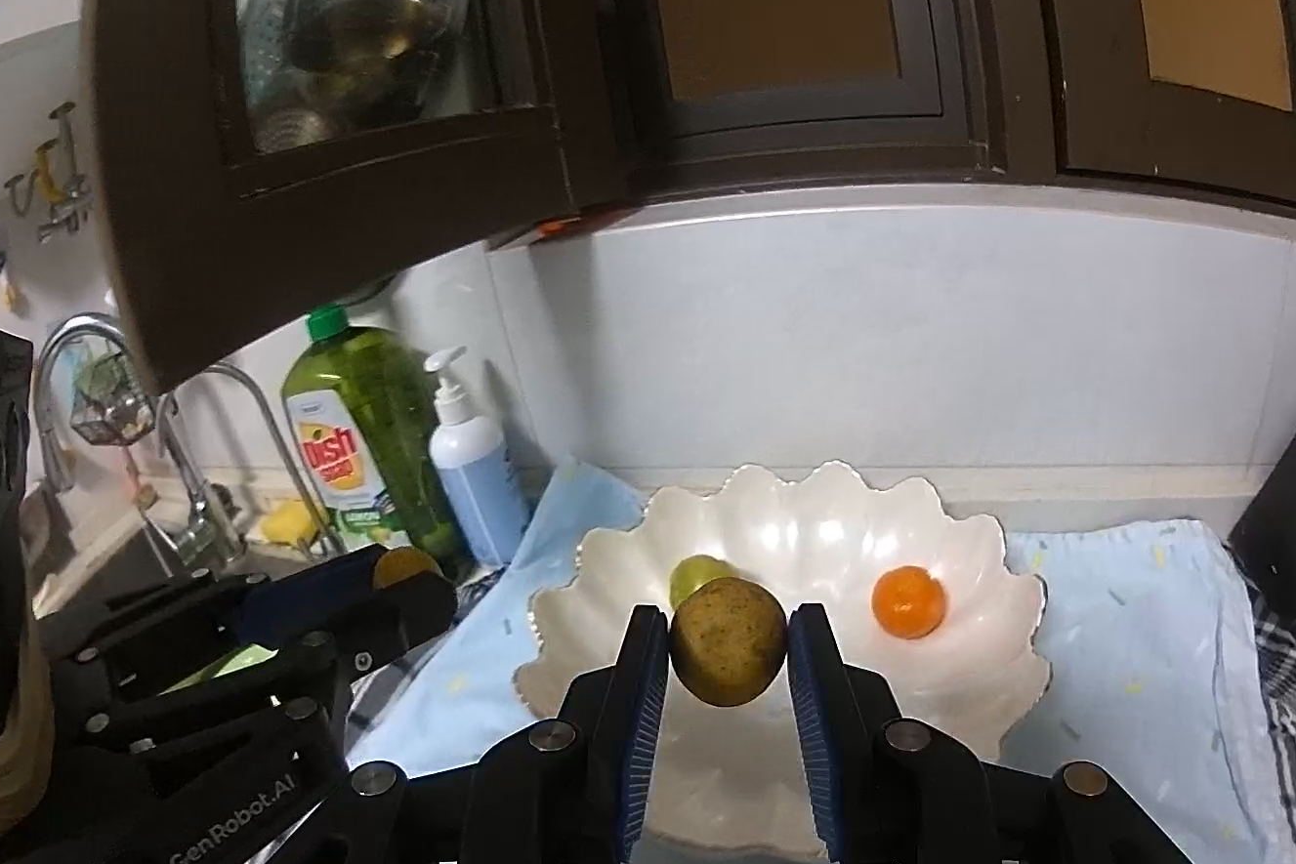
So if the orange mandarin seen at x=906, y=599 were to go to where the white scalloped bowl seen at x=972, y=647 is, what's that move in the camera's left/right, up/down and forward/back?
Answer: 33mm to the right / 24mm down / 26mm back
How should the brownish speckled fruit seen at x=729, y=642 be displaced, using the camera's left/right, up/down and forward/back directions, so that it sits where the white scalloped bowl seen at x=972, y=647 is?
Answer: 137mm to the right / 71mm down / 195mm forward
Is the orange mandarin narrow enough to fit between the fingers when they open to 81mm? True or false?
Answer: true
